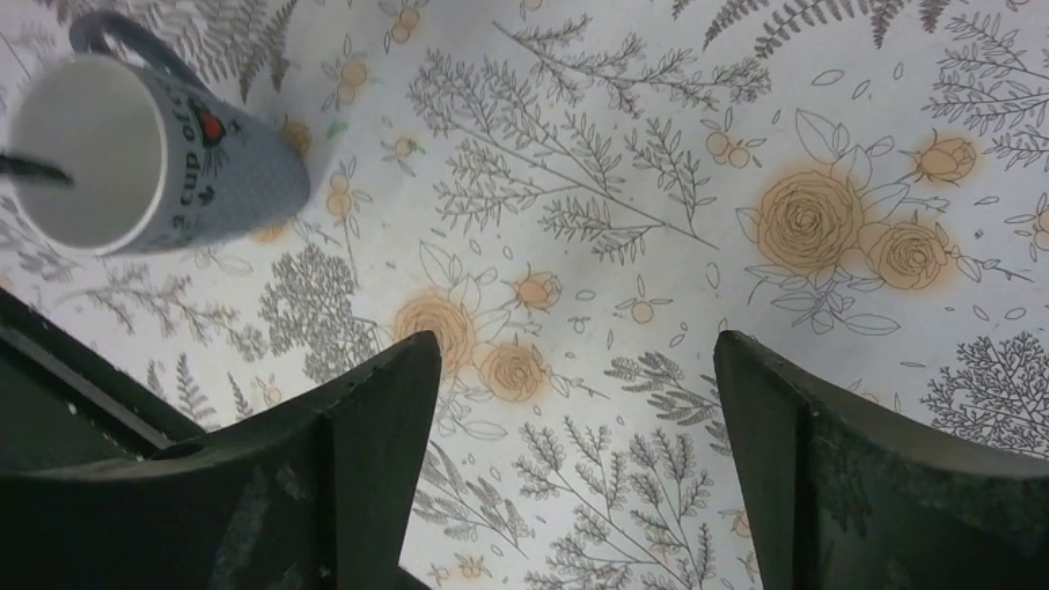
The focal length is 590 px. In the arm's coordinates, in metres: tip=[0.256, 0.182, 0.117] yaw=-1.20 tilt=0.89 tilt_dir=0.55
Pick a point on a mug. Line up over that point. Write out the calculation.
Mug: at (137, 159)
Going straight down, the gripper lands at: (630, 313)
Error right in the picture ≈ -0.190 m
Error up in the picture ≈ 0.063 m
Picture right, in the arm's axes = (cos(yaw), sin(yaw)) = (cos(-1.20), sin(-1.20)) = (0.362, -0.932)
Picture up, in the arm's axes = (-sin(yaw), cos(yaw)) = (0.932, 0.362)
Move = error right × picture right + error up × picture up = -0.190 × (0.362, -0.932) + 0.063 × (0.932, 0.362) = (-0.010, 0.200) m
New position = tip + move = (0.256, 0.182) + (-0.010, 0.200) = (0.246, 0.382) m
Length of the move = √((-0.010)² + 0.200²) = 0.200 m
Lined up to begin with (within 0.02 m)? 0.200 ≥ 0.02, so no
